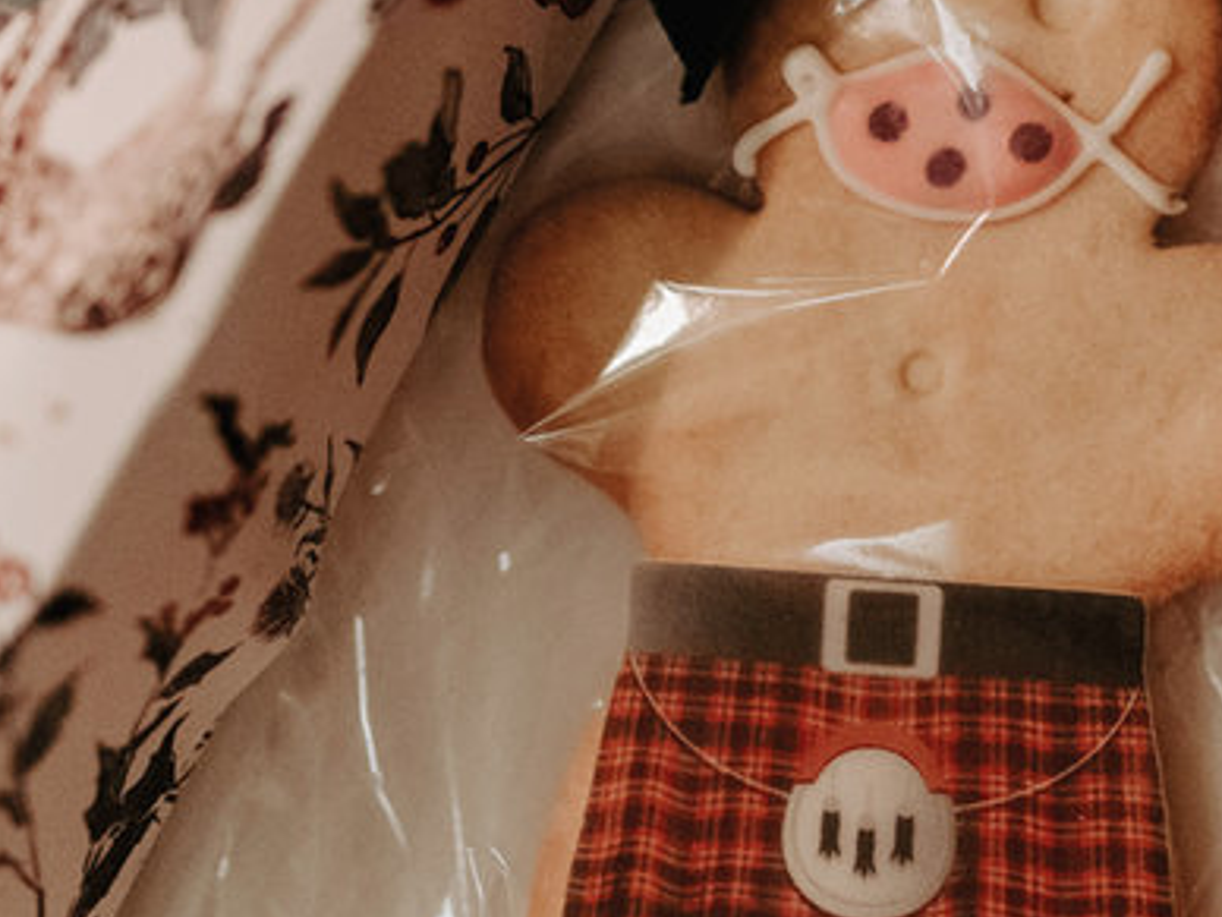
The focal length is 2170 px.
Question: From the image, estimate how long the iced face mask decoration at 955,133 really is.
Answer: My estimate is 43 millimetres.

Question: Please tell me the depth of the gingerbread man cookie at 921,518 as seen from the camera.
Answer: I'd say 207 millimetres.

